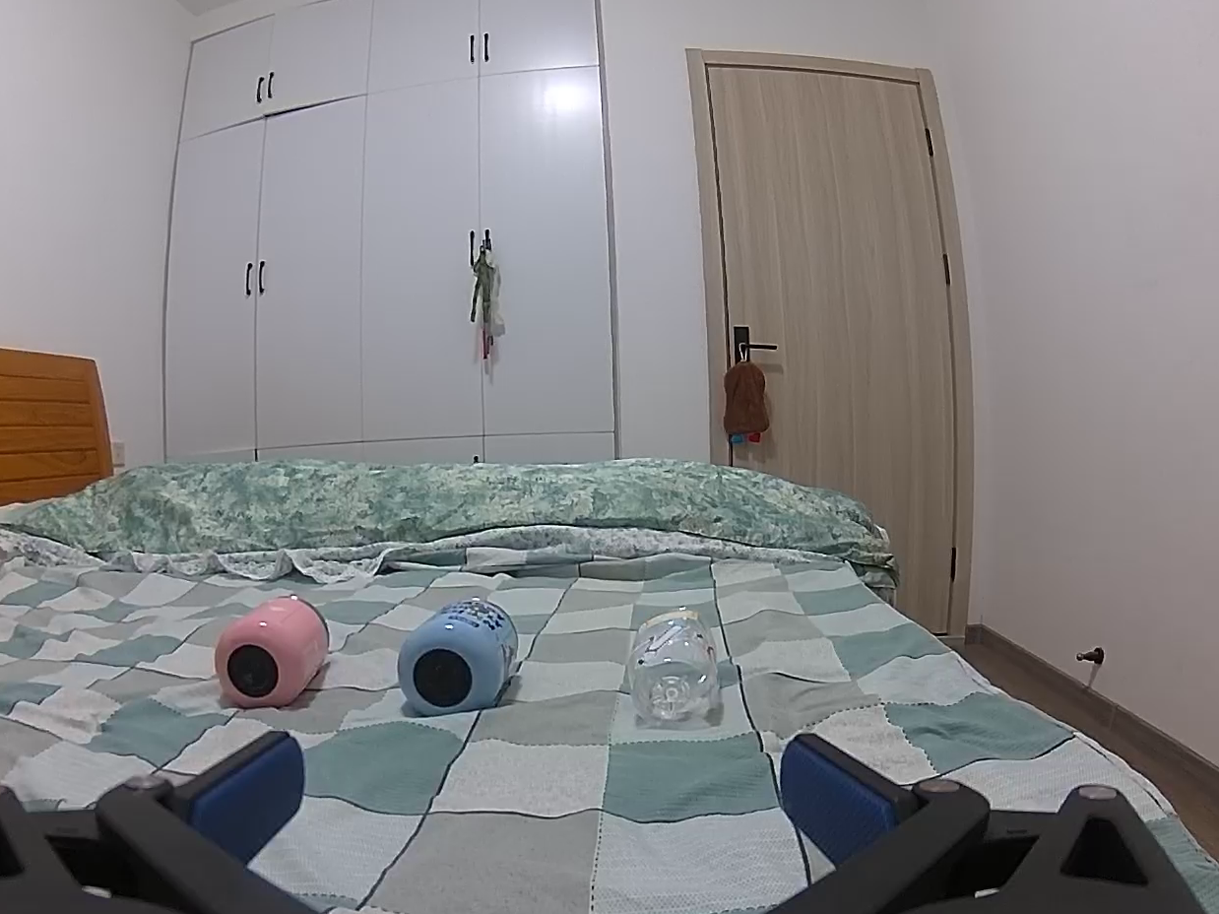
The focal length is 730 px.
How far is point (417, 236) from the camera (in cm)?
230.4
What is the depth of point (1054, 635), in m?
1.736
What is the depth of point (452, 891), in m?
0.309
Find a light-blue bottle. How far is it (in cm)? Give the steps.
Location: (457, 661)
Edge pixels: (449, 606), (466, 710)
Size in the image = sqrt((466 - 449)^2 + (710 - 606)^2) = 105 px
Actual size: about 8.3 cm
Distance = focal length * actual size / size in the image = 730 * 8.3 / 105 = 57.7 cm
